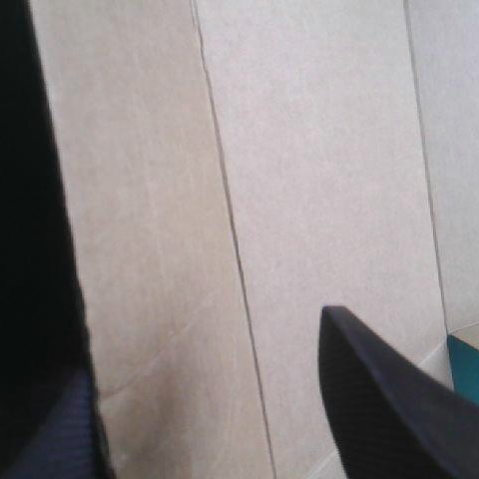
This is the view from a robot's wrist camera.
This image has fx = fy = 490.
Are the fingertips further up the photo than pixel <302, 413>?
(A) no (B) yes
(B)
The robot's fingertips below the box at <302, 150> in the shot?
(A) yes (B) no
(A)
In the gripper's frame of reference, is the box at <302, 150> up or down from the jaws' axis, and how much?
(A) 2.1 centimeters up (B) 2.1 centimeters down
(A)
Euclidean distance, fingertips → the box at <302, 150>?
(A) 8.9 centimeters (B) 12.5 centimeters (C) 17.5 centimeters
(B)
